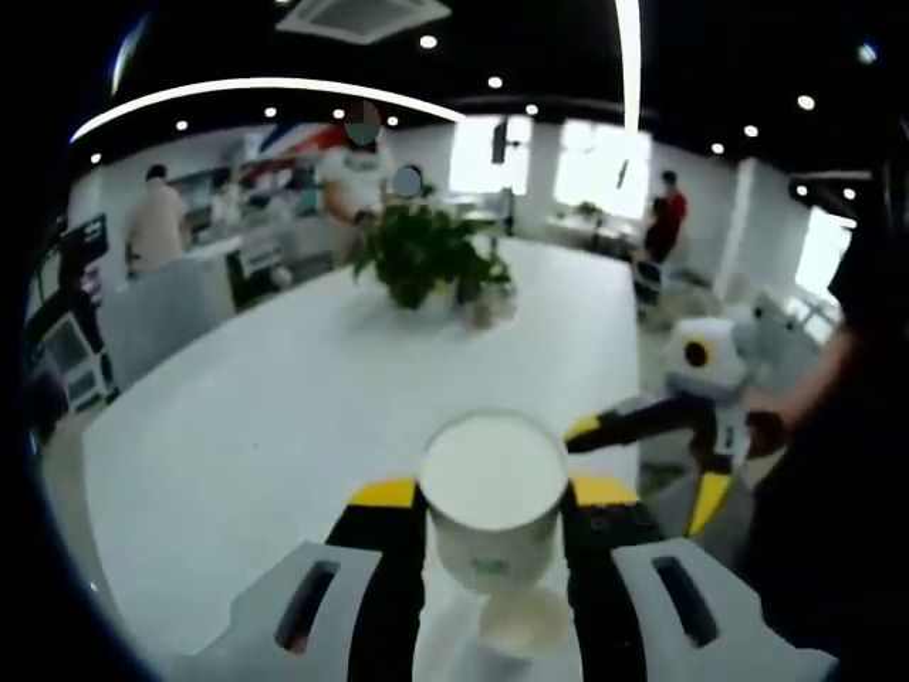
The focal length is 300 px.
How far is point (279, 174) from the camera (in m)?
3.355
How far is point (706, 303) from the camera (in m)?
3.630
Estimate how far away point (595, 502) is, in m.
0.080
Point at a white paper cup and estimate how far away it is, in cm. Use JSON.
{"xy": [493, 476], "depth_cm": 9.2}
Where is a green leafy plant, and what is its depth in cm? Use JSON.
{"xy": [421, 247], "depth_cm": 64.1}
